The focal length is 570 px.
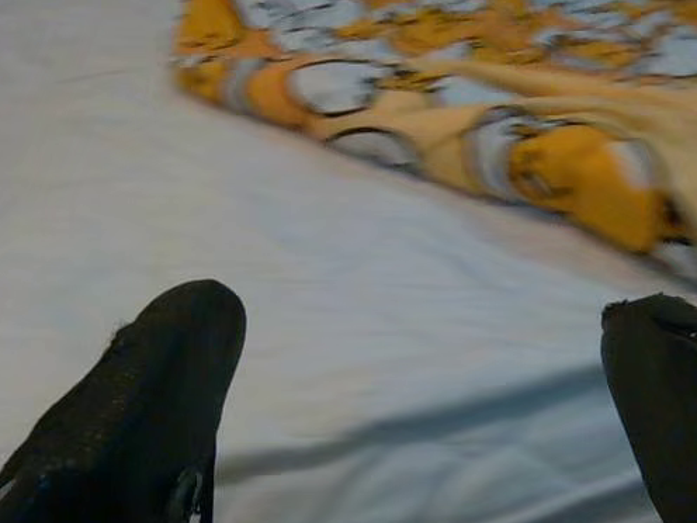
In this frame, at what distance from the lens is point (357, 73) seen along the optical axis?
0.577 meters

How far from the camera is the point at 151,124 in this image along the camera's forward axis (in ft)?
1.932

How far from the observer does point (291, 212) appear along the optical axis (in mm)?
464

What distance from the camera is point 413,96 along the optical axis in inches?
20.12

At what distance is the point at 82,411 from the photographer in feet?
0.210

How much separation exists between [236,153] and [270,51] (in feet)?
0.871

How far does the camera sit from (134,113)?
0.610 metres

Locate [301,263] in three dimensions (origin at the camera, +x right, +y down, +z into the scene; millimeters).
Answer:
(-33, 2, 415)

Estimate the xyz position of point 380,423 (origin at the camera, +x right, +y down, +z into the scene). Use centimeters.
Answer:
(1.8, 9.1, 31.8)

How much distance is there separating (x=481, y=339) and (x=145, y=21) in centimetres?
75.2

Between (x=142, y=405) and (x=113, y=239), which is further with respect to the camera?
(x=113, y=239)

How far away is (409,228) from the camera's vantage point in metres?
0.446

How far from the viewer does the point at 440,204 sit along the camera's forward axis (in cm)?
47.2

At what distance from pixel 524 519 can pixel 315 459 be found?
0.133 metres

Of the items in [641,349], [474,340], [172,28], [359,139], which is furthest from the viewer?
[172,28]

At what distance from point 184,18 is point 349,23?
0.227 m

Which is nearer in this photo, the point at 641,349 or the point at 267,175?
the point at 641,349

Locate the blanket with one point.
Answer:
(512,89)
